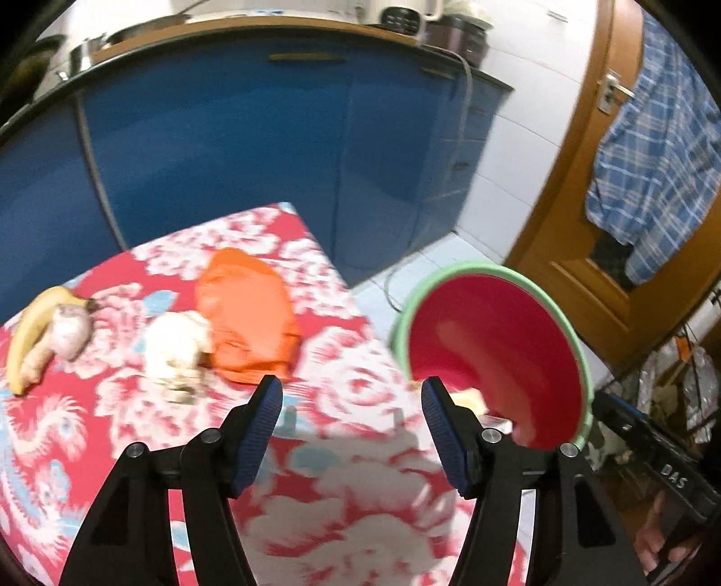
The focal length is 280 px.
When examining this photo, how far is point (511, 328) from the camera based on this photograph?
345 mm

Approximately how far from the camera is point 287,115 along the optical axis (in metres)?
0.39

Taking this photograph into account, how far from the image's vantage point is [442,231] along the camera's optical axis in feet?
3.90

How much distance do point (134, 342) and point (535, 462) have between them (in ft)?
0.90

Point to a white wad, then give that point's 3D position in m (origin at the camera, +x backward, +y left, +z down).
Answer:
(178, 347), at (-0.146, 0.109, 0.024)

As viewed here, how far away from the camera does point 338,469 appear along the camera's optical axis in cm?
15.3

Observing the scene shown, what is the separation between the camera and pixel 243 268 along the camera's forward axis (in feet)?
0.69

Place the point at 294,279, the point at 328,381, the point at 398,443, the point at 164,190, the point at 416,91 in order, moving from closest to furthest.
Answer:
the point at 398,443
the point at 328,381
the point at 294,279
the point at 164,190
the point at 416,91

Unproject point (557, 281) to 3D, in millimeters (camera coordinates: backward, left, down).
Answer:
(-933, -848, -110)

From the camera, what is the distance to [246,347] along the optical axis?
166 mm

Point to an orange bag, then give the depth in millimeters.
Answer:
[248,315], 178 millimeters

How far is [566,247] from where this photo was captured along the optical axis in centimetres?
83.4

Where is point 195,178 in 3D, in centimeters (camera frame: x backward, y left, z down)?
(-35.8, 25.5, -20.9)

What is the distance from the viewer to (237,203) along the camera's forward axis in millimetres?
450

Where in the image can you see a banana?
(27, 333)

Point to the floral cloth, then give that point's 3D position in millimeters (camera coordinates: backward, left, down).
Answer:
(361, 519), at (-134, -4, 128)

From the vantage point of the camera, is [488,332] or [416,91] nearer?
[488,332]

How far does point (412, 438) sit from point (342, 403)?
5.4 centimetres

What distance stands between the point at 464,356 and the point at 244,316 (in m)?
0.36

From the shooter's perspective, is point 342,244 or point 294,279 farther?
point 342,244

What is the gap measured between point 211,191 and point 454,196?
0.96 metres
